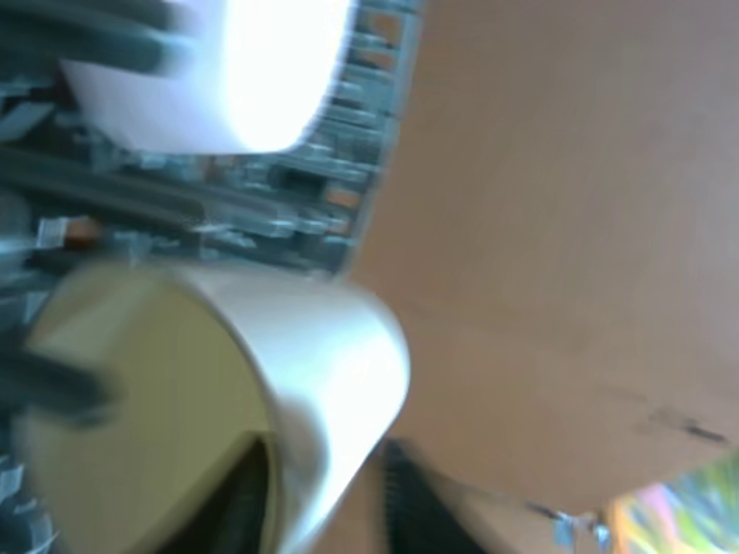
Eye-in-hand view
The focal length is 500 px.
What's the z-distance of the spot at (260,459) from the camera?
A) 8.5 cm B) 3.7 cm C) 5.6 cm D) 12.8 cm
A
What depth does the camera see the spot at (188,86) at?
A) 8.3 cm B) 12.8 cm
B
Which has the larger distance to the camera, the spot at (602,171) or the spot at (631,416)?
A) the spot at (602,171) B) the spot at (631,416)
B
Guess how far the spot at (74,30) is from the lens.
A) 20.7 cm B) 45.3 cm C) 9.5 cm
C
